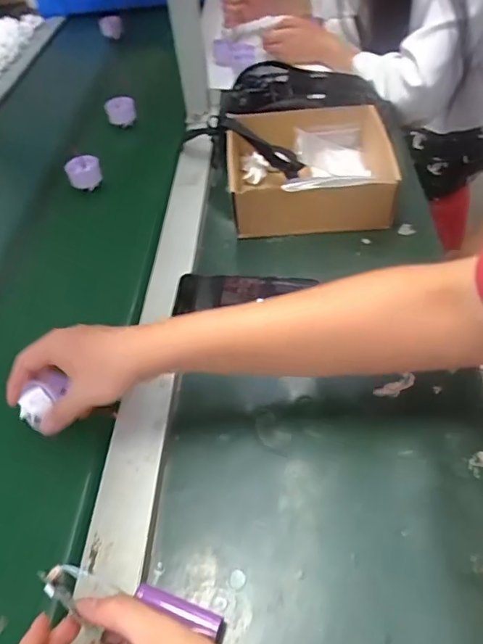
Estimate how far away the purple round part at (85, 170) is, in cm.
73.0
